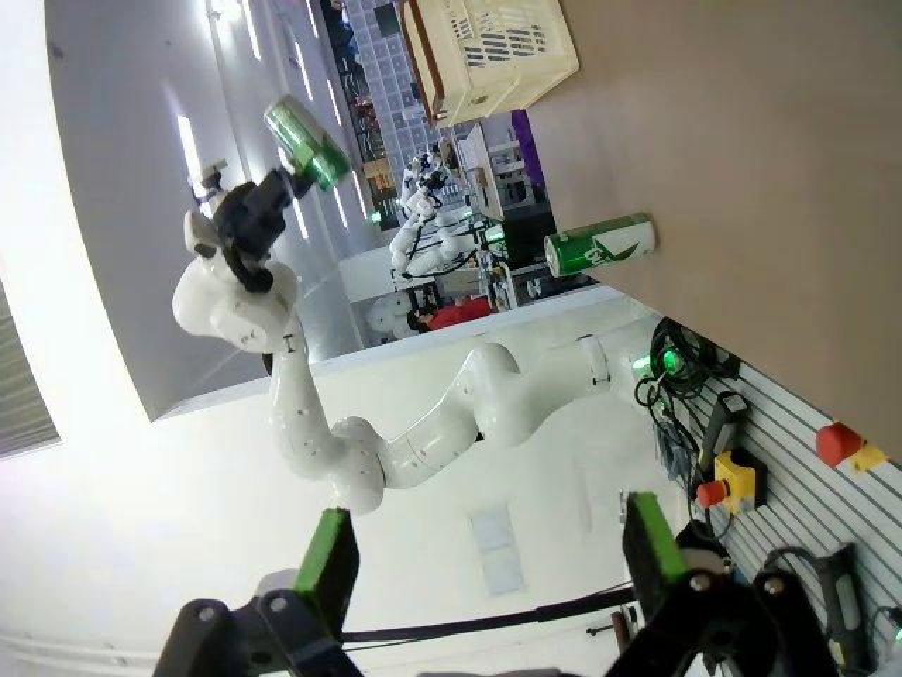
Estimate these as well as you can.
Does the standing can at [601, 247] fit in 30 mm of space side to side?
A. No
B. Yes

A

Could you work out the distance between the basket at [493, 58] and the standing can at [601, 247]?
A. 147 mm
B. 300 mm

B

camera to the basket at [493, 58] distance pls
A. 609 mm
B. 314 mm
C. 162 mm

A

